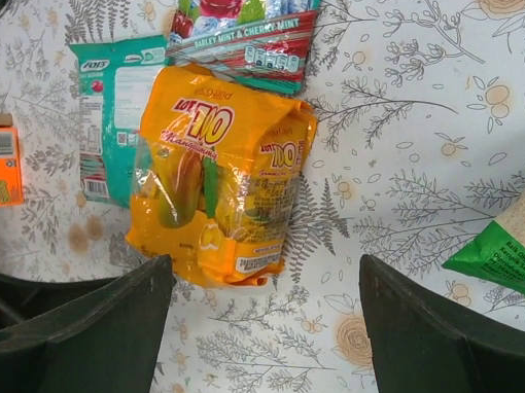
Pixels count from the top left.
Q: Seen through the back of a slide of this image, which side holds the teal candy bag seen at (117, 73), left or right?
[A] right [B] left
A: [A]
Q: Reading the photo right to left like a line of Arabic text, do you come to the teal candy bag seen at (117, 73) after or before the photo's centre?
[A] after [B] before
A: [A]
